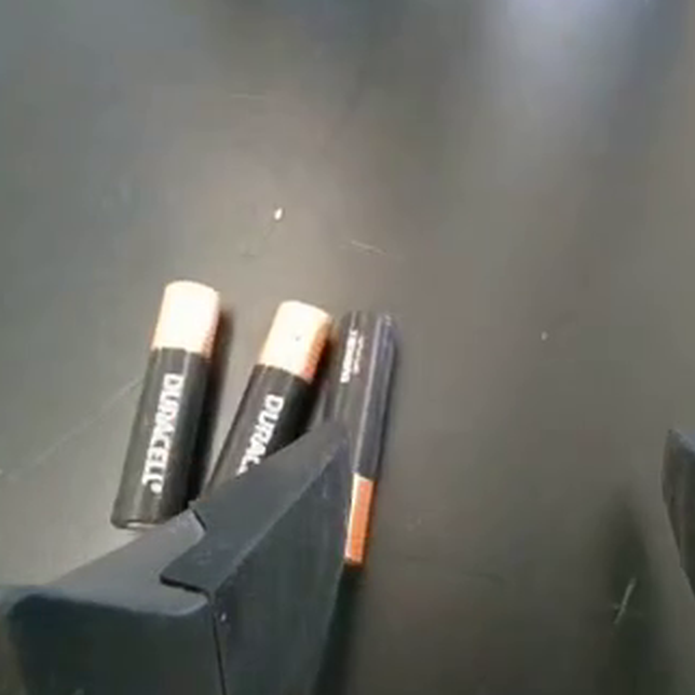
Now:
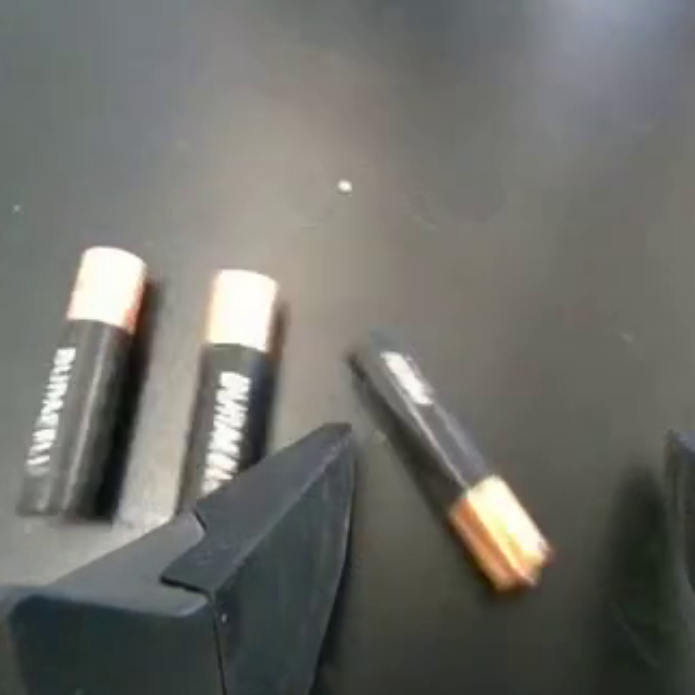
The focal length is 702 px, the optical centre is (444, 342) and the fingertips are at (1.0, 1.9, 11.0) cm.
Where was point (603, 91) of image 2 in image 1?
[554, 106]
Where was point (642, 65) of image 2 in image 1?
[589, 80]
